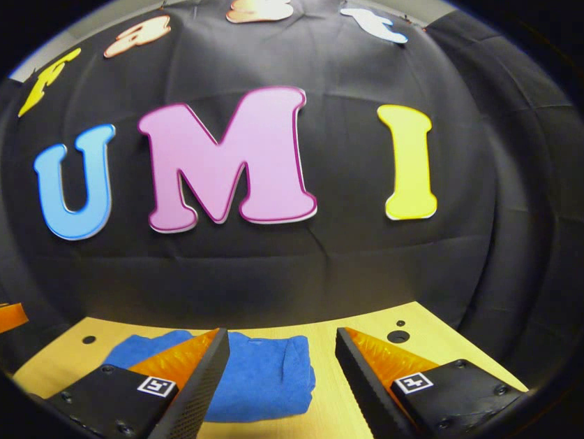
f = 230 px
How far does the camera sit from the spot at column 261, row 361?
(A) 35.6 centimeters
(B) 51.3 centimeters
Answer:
(A) 35.6 centimeters
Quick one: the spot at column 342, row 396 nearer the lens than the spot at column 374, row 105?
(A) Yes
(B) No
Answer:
(A) Yes
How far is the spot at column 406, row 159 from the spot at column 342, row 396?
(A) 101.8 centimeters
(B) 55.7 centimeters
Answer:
(B) 55.7 centimeters
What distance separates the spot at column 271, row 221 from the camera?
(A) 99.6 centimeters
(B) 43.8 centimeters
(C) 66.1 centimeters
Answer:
(B) 43.8 centimeters
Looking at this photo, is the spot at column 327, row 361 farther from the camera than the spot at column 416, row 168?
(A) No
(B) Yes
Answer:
(A) No
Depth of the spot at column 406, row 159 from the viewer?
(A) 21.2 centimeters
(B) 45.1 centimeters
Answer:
(B) 45.1 centimeters
